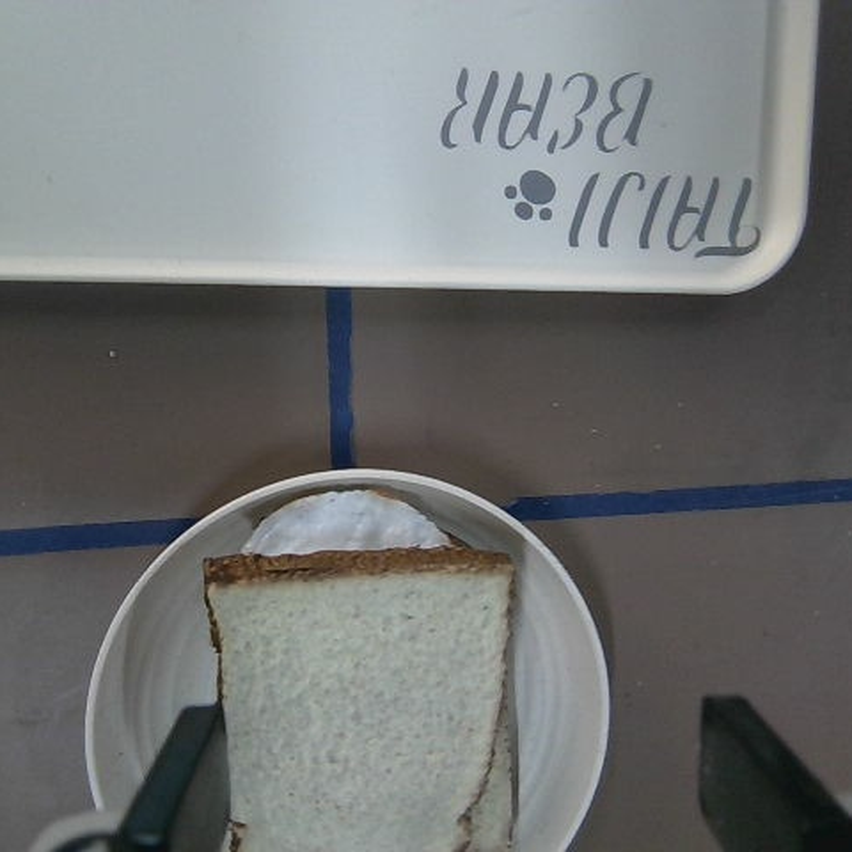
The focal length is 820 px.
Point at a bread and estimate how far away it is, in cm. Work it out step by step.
Position in the image: (364, 655)
Endpoints: (222, 699), (503, 699)
Span in the image = 503 - 222 = 281 px
True span: about 10.2 cm
Depth = focal length * true span / span in the image = 820 * 10.2 / 281 = 29.8 cm
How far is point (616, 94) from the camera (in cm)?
32.6
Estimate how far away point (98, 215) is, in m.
0.308
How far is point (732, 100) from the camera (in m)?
0.331
